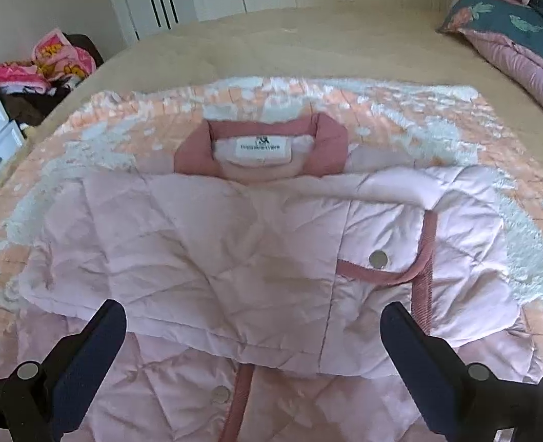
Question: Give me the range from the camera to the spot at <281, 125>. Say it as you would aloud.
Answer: Forty-six centimetres.

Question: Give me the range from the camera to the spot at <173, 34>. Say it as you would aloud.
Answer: One hundred twenty-four centimetres.

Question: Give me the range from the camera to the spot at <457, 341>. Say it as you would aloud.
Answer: Twenty-one centimetres.

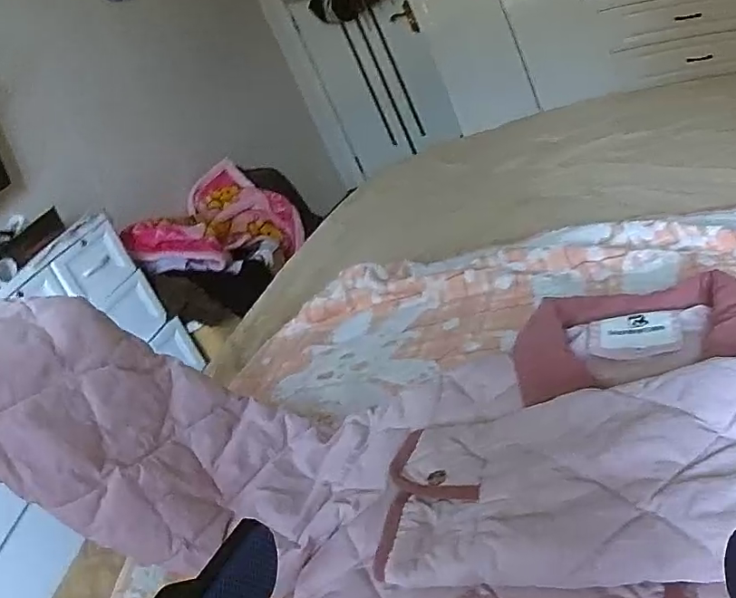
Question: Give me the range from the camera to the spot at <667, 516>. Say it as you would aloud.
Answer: Twenty-eight centimetres.

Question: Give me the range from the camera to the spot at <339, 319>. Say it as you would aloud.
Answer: Eighty-five centimetres.

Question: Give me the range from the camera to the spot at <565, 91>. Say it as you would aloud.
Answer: Two hundred forty-three centimetres.

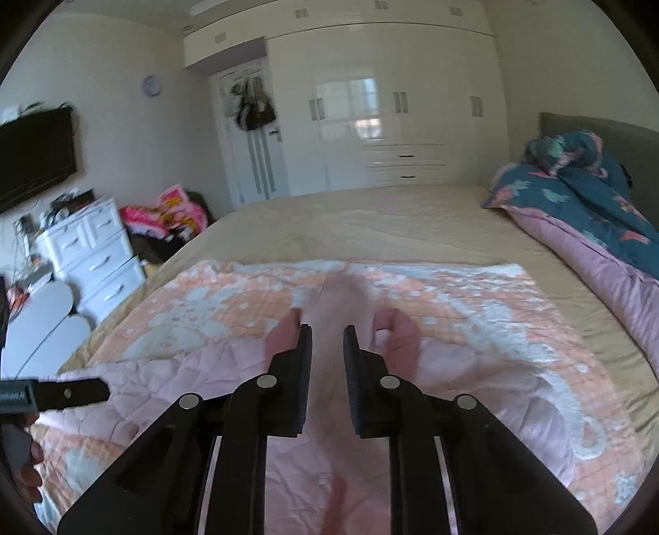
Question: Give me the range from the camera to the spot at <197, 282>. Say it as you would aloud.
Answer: Sixty-four centimetres.

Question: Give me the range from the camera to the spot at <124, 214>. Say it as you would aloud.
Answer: One hundred twenty-seven centimetres.

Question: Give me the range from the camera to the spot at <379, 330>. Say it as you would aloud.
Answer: Forty centimetres.

